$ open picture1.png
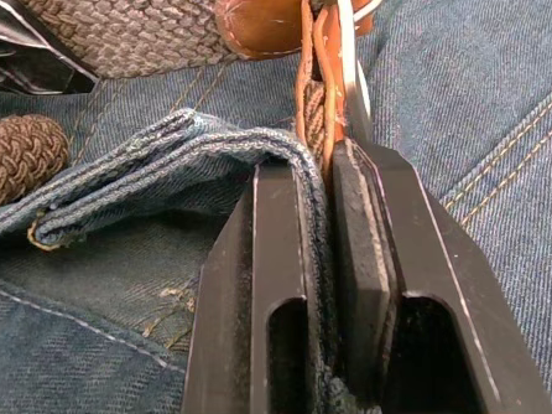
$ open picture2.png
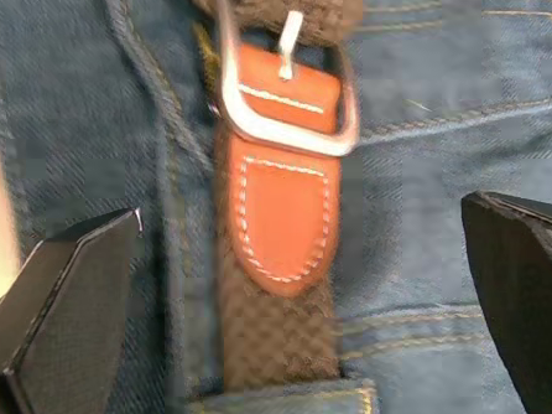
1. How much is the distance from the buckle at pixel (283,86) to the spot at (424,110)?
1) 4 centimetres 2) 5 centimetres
2
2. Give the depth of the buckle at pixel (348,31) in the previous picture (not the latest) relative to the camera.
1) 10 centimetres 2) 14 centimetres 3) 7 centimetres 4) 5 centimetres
1
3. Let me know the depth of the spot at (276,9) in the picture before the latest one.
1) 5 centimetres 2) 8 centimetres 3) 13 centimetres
3
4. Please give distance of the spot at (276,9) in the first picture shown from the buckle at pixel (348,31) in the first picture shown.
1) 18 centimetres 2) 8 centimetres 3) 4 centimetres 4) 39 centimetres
3
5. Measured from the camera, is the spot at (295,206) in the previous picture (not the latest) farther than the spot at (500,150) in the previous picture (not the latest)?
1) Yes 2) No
2
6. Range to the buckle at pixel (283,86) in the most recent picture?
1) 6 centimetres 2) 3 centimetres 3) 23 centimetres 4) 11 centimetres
4
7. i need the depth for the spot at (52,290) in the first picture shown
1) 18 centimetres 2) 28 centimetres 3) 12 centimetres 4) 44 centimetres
3
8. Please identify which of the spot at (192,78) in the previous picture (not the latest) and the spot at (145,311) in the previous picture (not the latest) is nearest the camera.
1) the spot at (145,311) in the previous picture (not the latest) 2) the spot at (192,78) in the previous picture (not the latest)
1
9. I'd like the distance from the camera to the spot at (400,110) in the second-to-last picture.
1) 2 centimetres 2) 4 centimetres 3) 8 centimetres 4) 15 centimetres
4
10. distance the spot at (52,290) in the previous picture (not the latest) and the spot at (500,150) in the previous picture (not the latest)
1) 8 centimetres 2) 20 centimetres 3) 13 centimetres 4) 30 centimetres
3
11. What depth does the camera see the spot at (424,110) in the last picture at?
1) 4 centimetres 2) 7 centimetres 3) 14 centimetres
3
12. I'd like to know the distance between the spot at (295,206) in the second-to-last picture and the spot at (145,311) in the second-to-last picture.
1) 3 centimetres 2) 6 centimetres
2
